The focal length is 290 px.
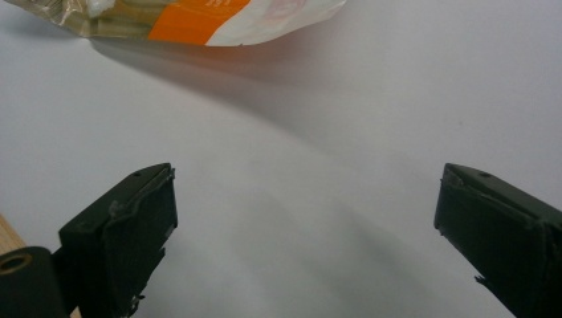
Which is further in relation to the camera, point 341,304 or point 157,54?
point 157,54

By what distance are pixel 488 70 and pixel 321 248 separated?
0.151 metres

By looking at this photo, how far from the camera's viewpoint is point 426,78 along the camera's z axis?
17.1 cm

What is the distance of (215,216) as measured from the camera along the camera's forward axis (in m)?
0.133

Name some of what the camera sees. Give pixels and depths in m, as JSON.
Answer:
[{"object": "bag", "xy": [179, 16], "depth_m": 0.153}]

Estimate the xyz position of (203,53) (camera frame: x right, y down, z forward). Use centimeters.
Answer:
(-4.7, -6.4, 17.5)

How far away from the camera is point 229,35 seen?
0.148m

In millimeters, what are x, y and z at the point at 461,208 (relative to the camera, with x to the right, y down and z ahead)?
(50, 14, 80)

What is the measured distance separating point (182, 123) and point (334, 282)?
4.26 inches

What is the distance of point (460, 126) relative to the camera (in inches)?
6.17

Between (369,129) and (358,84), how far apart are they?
0.101 ft

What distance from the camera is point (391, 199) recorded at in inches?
5.44

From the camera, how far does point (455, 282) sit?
123mm

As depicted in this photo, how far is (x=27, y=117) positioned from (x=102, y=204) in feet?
0.425

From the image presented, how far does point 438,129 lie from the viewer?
6.13 inches

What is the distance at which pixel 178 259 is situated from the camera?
0.124 metres

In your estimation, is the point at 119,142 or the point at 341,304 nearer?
the point at 341,304

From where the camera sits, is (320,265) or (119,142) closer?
(320,265)
